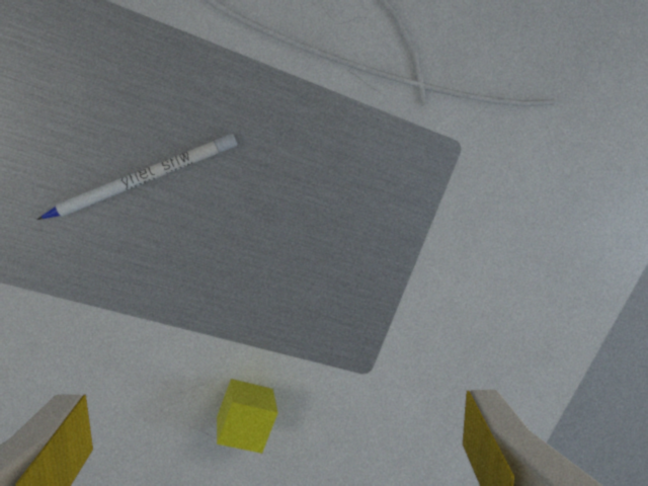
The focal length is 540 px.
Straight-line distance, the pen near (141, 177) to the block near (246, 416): 19.1 cm.
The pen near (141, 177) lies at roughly 37.5 cm from the camera.
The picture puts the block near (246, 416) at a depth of 40.7 cm.
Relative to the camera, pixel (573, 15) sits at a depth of 41.6 cm.
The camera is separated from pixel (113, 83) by 36.5 cm.
